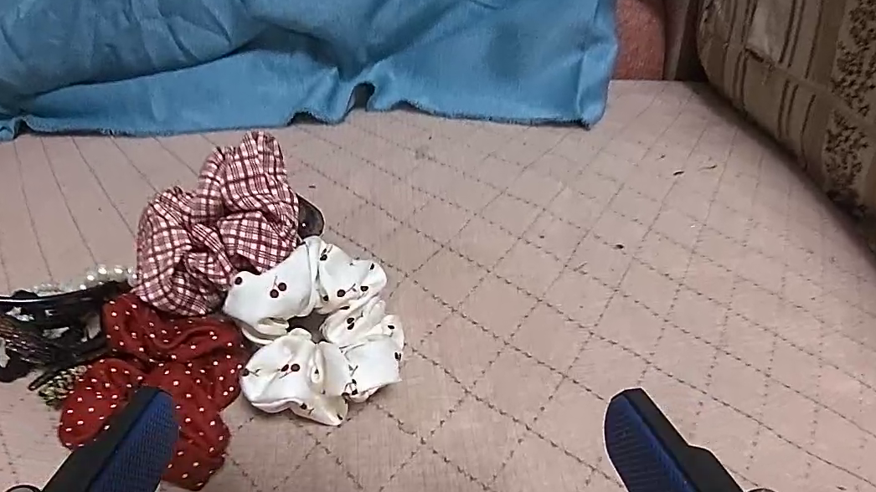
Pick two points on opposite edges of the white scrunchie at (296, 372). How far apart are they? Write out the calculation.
Physical size ≈ 7.5 cm
Edges: (289, 255), (341, 422)
Apparent size = √((341 - 289)² + (422 - 255)²) = 175 px
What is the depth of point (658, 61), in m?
0.531
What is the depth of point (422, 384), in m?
0.231
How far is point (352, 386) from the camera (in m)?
0.193
